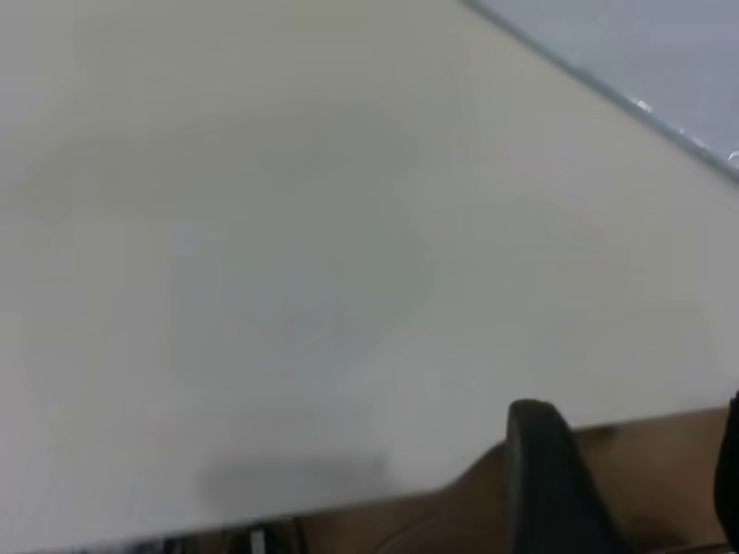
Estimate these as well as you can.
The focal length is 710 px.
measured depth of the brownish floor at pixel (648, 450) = 461 millimeters
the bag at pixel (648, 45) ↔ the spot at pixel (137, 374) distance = 422 millimeters
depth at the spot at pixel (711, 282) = 486 millimeters
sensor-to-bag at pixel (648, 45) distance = 515 millimeters
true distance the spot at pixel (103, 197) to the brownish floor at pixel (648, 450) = 396 millimeters
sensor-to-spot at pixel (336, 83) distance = 503 millimeters
